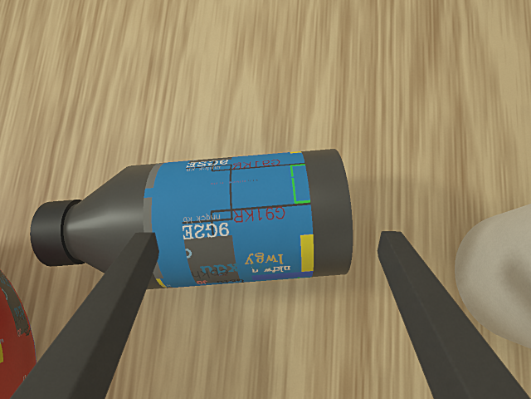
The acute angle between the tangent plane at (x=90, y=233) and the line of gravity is 58 deg.
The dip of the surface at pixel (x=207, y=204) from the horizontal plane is 5 deg.
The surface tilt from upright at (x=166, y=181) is 62 deg.
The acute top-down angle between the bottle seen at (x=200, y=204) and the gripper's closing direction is 4 deg.
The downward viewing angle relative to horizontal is 78 deg.
